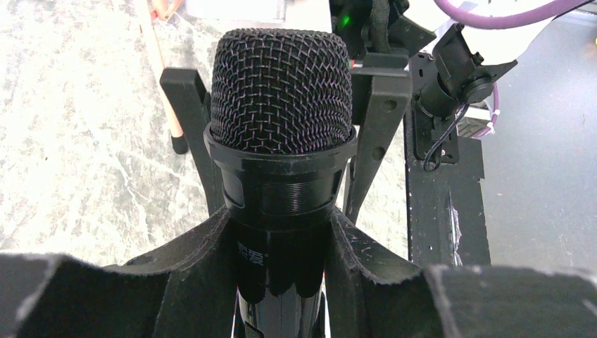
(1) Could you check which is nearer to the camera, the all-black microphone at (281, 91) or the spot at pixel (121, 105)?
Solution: the all-black microphone at (281, 91)
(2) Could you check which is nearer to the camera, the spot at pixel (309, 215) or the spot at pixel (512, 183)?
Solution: the spot at pixel (309, 215)
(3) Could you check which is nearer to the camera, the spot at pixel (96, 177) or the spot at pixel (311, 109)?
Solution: the spot at pixel (311, 109)
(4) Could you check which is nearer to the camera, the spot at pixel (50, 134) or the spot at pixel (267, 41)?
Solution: the spot at pixel (267, 41)
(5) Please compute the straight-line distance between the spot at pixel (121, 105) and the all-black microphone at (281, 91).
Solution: 42.6 cm
